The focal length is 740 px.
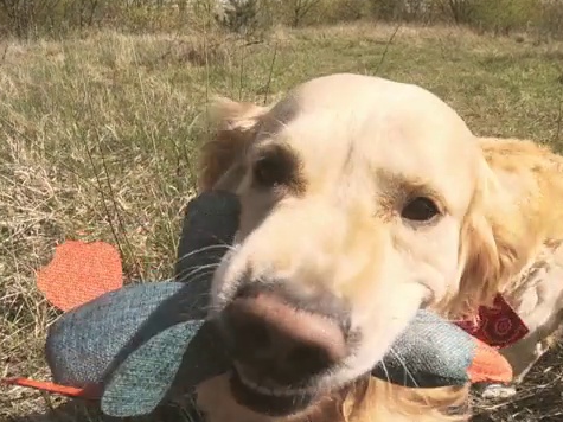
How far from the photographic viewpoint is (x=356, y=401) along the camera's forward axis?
1.61 meters

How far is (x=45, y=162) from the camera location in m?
3.70

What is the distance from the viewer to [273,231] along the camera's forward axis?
142 centimetres

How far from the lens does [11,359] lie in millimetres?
2405

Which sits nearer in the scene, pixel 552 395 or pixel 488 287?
pixel 488 287

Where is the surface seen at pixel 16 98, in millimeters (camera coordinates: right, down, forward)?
(-1751, -738, 4724)

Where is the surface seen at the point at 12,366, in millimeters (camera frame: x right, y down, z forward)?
(-884, 509, 2379)

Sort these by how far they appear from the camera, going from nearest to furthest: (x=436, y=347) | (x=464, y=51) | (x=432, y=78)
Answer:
(x=436, y=347), (x=432, y=78), (x=464, y=51)

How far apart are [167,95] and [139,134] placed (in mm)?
920

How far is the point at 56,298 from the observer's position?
1.70m

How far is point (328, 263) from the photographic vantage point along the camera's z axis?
136 cm

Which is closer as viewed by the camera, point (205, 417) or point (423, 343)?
point (423, 343)

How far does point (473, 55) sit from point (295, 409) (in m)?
13.9

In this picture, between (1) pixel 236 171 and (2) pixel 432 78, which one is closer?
(1) pixel 236 171

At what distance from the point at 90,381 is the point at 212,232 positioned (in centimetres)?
45

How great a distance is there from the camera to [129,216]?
3263 millimetres

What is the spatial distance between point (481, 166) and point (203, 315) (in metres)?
0.99

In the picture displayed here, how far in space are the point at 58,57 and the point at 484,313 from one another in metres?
5.21

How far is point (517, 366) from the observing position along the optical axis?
9.00ft

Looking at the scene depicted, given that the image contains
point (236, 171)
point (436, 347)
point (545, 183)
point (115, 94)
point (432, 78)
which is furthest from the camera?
point (432, 78)

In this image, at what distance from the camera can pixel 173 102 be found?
4.96 meters

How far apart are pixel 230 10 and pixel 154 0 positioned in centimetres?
434

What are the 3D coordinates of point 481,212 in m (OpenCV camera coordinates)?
(0.53, 0.00, 1.99)
